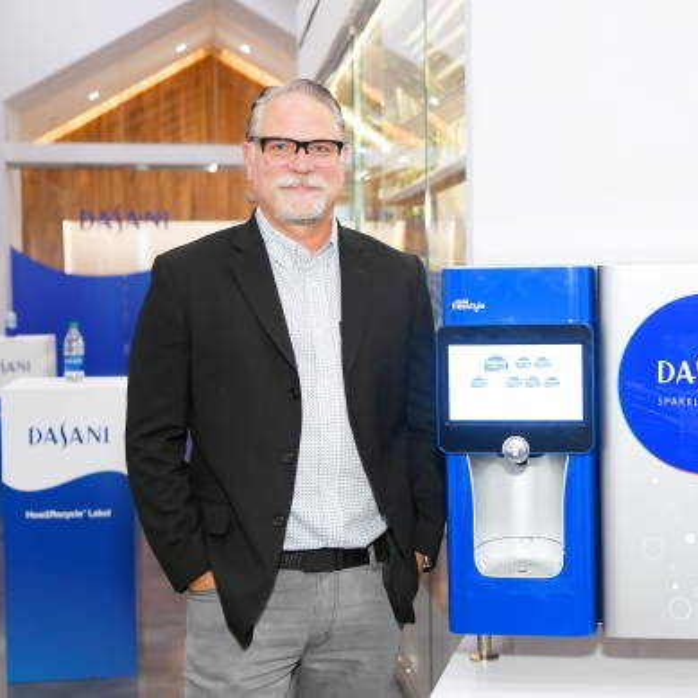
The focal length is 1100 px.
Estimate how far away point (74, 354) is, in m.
4.51
